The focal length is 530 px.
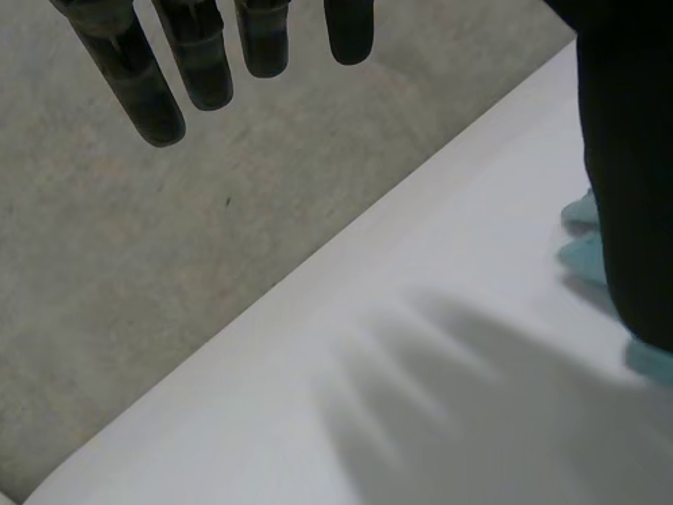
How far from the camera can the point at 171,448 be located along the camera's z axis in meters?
0.40

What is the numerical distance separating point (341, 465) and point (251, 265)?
0.34 m

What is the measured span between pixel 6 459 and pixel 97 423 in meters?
0.09

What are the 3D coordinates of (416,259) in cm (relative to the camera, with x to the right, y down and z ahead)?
(6.0, 0.6, 39.7)

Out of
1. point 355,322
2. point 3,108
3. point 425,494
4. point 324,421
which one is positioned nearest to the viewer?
point 425,494

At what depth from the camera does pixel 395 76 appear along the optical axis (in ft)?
1.88

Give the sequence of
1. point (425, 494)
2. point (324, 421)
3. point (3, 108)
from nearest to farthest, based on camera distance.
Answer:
1. point (425, 494)
2. point (324, 421)
3. point (3, 108)

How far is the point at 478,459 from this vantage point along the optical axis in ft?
0.67

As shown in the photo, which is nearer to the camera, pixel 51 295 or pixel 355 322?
pixel 355 322

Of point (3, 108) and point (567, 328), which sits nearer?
point (567, 328)

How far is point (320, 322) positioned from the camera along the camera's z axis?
0.42 metres

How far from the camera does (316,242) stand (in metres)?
0.58

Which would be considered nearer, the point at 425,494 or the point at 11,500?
the point at 425,494

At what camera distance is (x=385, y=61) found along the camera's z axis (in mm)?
567

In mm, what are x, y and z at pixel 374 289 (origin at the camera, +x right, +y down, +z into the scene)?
(29, 28, 402)

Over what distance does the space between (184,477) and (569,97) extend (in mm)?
441

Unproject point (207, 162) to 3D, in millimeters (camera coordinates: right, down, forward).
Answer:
(-130, -90, 545)

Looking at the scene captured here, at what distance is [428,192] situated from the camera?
19.68 inches

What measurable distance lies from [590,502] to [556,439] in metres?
0.03

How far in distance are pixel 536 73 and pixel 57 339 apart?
0.58 m

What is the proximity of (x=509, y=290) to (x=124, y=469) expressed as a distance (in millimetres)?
338

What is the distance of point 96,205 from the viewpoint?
0.53 m

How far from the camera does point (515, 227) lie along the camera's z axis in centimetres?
34.1
